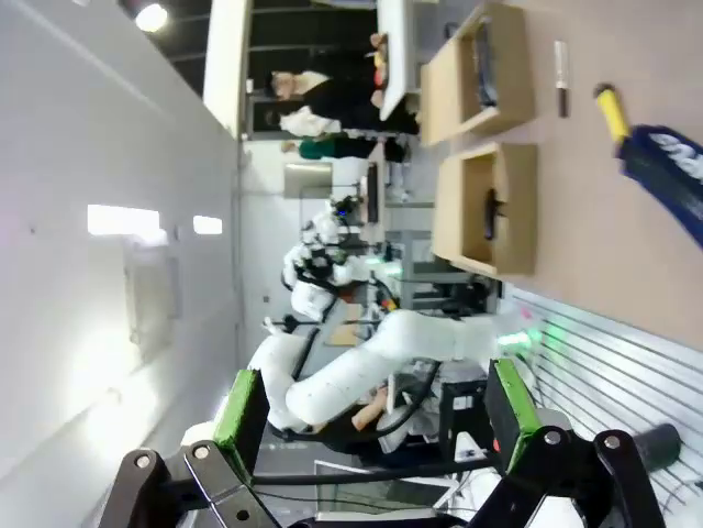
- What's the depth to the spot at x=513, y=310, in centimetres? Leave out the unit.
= 102.3
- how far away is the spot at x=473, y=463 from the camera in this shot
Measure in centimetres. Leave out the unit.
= 61.0
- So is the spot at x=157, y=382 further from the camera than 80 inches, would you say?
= Yes.
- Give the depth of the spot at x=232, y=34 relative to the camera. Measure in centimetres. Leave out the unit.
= 536.1
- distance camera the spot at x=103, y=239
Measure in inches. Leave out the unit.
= 86.5
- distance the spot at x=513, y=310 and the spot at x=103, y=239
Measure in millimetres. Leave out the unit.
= 2343
